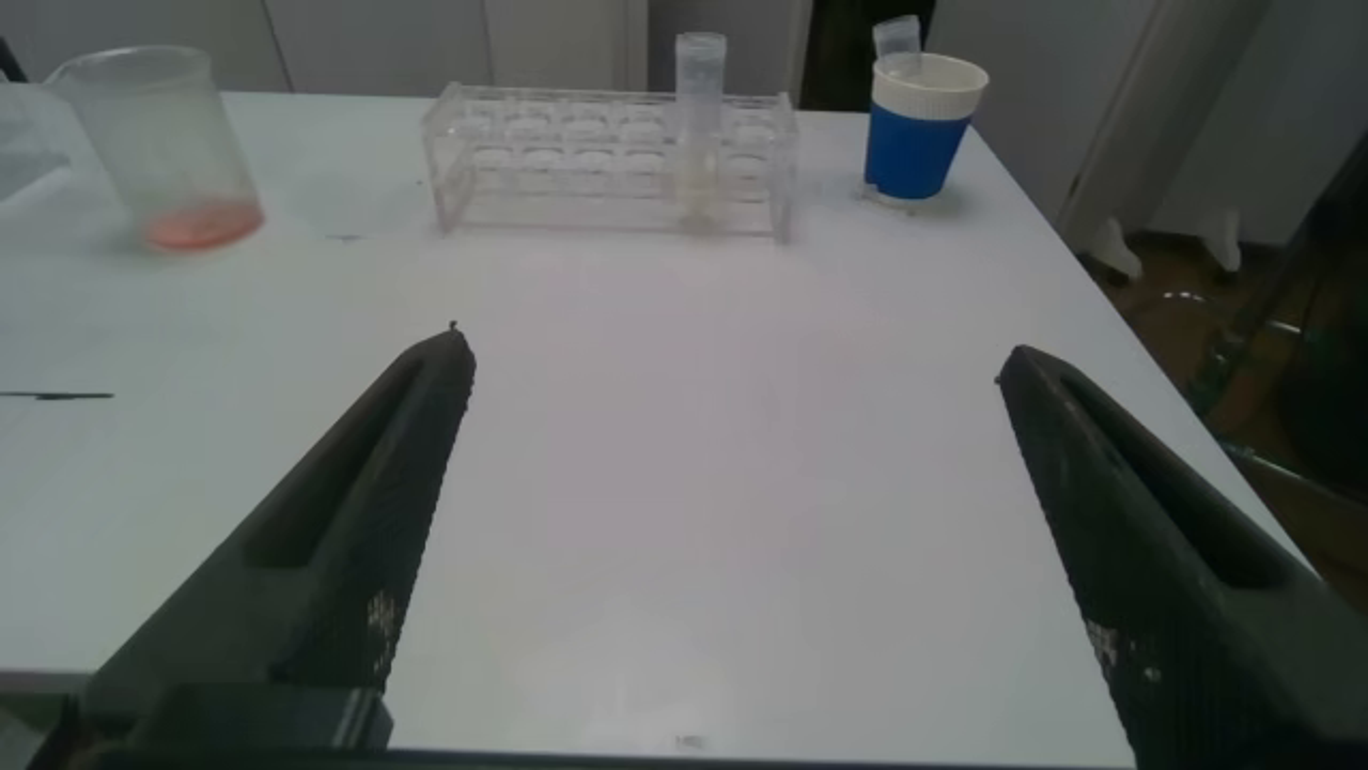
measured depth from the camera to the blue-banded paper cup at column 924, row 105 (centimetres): 46.0
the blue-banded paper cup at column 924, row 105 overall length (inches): 4.1
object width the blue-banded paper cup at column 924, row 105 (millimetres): 62
